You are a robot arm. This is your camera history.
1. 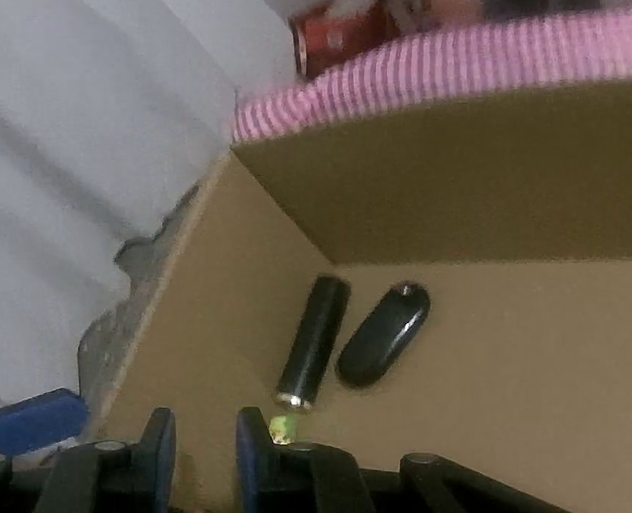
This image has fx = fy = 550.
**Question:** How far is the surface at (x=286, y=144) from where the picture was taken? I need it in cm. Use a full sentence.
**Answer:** The distance between the camera and the surface at (x=286, y=144) comes out to 26.2 centimeters.

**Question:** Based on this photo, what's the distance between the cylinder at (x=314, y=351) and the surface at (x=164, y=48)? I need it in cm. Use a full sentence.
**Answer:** The Euclidean distance from the cylinder at (x=314, y=351) to the surface at (x=164, y=48) measures 118.5 centimeters.

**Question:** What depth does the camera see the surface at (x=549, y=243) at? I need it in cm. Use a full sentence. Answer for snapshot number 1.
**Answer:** The distance from the camera to the surface at (x=549, y=243) is 26.0 centimeters.

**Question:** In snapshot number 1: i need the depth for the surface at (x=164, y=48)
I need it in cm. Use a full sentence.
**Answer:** The range from the camera to the surface at (x=164, y=48) is 127.0 centimeters.

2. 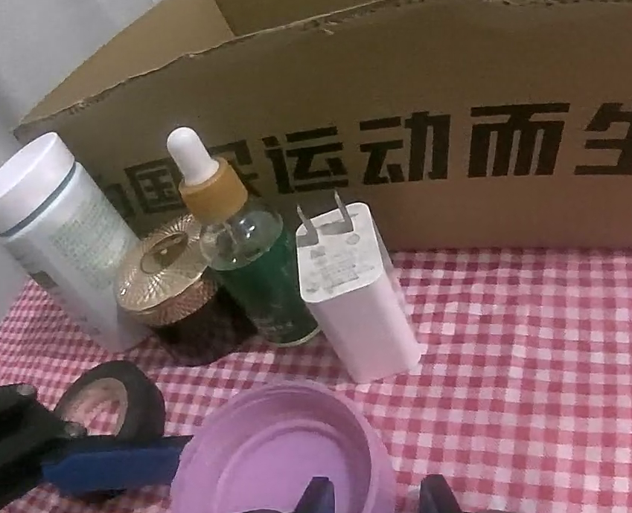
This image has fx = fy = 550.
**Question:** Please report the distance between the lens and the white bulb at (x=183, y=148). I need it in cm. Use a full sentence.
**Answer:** The range from the camera to the white bulb at (x=183, y=148) is 17.6 centimeters.

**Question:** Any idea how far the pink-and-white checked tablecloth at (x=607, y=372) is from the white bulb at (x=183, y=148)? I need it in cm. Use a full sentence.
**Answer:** distance from the pink-and-white checked tablecloth at (x=607, y=372) to the white bulb at (x=183, y=148) is roughly 15.6 centimeters

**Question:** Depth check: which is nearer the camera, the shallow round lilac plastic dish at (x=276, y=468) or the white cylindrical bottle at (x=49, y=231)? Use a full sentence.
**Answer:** For the shallow round lilac plastic dish at (x=276, y=468) versus the white cylindrical bottle at (x=49, y=231), closer to the camera is the shallow round lilac plastic dish.

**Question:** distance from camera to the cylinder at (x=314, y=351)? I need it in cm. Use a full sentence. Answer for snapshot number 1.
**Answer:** The range from the camera to the cylinder at (x=314, y=351) is 29.4 centimeters.

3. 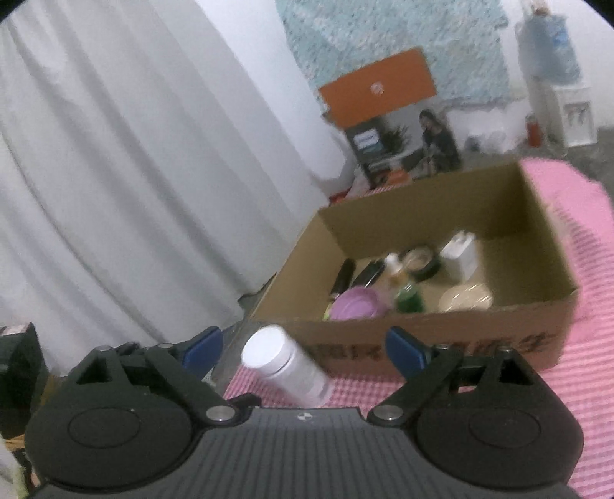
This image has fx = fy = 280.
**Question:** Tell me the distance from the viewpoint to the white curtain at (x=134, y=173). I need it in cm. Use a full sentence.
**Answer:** From the viewpoint of this photo, the white curtain at (x=134, y=173) is 100.2 centimeters away.

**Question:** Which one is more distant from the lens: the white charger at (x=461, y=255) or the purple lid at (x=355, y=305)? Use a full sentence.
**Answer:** Comparing the purple lid at (x=355, y=305) and the white charger at (x=461, y=255), the more distant object is the purple lid.

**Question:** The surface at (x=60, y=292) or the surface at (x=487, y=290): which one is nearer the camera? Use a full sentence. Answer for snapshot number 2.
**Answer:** From the camera's viewpoint, the closer of the surface at (x=60, y=292) and the surface at (x=487, y=290) is the surface at (x=487, y=290).

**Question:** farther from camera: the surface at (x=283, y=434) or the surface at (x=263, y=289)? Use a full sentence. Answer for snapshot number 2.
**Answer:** Between the surface at (x=283, y=434) and the surface at (x=263, y=289), the object deeper in the scene is the surface at (x=263, y=289).

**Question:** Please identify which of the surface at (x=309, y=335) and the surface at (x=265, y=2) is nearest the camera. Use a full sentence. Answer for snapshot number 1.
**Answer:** Comparing the surface at (x=309, y=335) with the surface at (x=265, y=2), the nearer to the camera is the surface at (x=309, y=335).

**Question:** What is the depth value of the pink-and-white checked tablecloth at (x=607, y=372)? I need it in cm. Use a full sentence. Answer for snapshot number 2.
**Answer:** The pink-and-white checked tablecloth at (x=607, y=372) lies at roughly 16.1 centimeters from the camera.

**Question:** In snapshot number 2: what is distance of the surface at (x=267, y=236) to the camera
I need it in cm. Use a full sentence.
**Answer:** The z-distance from the camera to the surface at (x=267, y=236) is 19.6 centimeters.

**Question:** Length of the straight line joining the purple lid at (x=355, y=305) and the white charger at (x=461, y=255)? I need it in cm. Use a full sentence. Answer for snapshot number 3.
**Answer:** The segment joining the purple lid at (x=355, y=305) and the white charger at (x=461, y=255) has a length of 15.5 centimeters.

